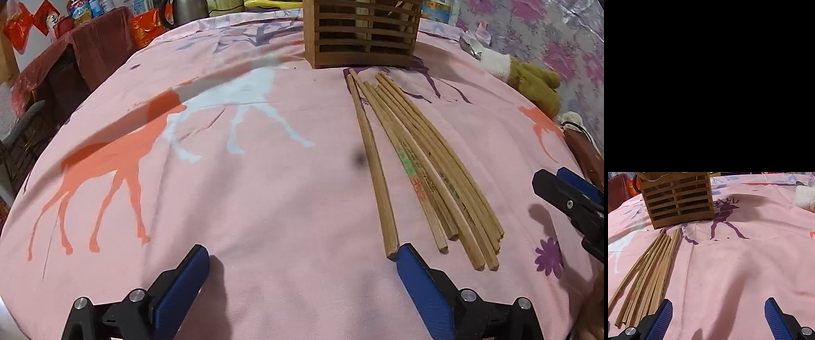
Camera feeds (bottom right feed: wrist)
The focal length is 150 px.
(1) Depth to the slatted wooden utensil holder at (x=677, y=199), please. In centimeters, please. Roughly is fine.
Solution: That's 29cm.
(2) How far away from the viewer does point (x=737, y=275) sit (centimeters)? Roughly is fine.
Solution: That's 17cm.
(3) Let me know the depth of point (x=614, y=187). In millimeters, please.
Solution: That's 1562mm.
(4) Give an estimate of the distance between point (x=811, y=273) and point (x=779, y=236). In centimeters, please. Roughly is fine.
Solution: It's about 9cm.
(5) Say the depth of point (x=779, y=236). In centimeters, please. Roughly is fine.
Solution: Roughly 22cm from the viewpoint.
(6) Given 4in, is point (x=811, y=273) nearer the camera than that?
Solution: No.
